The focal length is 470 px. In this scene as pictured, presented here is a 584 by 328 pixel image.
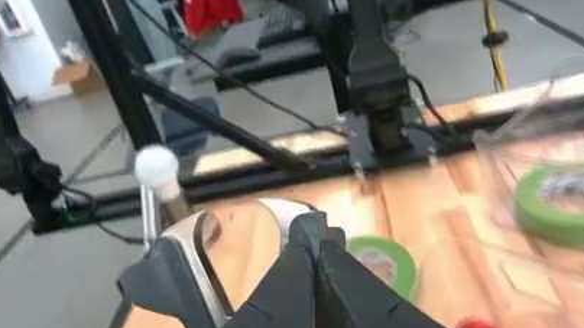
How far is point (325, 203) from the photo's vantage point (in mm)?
680

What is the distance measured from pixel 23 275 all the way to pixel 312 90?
202.4 centimetres

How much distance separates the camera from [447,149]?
70.7 cm

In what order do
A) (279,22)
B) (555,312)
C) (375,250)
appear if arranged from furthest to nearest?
1. (279,22)
2. (375,250)
3. (555,312)

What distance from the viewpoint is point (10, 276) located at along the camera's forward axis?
242.1 centimetres

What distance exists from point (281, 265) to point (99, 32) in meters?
0.637

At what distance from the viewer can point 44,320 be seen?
6.651ft

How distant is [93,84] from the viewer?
5.299m

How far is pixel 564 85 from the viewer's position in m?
0.777

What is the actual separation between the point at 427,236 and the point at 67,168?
11.630ft

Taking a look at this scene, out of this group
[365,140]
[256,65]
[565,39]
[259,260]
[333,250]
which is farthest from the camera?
[565,39]

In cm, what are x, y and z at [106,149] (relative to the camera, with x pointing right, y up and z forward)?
(-147.9, 11.4, 365.7)

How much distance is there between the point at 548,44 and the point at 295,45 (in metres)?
2.710

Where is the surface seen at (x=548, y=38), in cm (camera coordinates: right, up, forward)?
(178.2, 87.3, 339.1)

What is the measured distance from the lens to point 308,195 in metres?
0.712

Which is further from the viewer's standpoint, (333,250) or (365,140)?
(365,140)

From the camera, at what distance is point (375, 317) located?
0.228 ft

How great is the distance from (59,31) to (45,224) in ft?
17.910

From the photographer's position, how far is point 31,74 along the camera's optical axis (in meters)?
5.366

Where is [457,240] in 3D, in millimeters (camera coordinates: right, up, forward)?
(190, -89, 548)

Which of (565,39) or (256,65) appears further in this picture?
(565,39)

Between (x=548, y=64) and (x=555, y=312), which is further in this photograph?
(x=548, y=64)

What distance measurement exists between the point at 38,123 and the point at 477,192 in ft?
17.524
